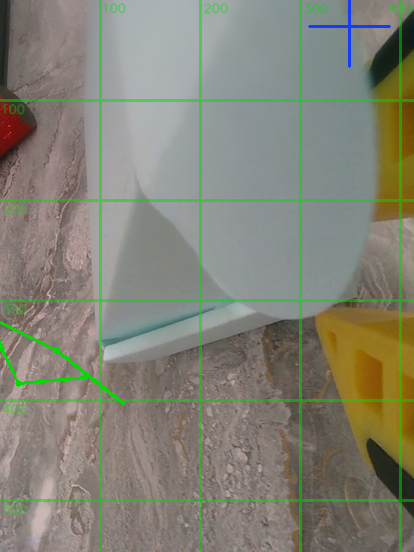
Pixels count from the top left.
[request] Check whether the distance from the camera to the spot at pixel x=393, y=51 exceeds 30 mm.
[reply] Yes.
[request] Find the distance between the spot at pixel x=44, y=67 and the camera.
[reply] 322 mm.
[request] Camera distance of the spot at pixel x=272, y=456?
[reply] 139 mm.
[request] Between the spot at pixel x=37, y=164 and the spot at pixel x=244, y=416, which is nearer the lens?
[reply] The spot at pixel x=244, y=416.
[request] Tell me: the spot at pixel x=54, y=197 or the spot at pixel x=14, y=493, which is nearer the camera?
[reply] The spot at pixel x=14, y=493.
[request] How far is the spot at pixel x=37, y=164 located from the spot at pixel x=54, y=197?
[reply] 49 mm.
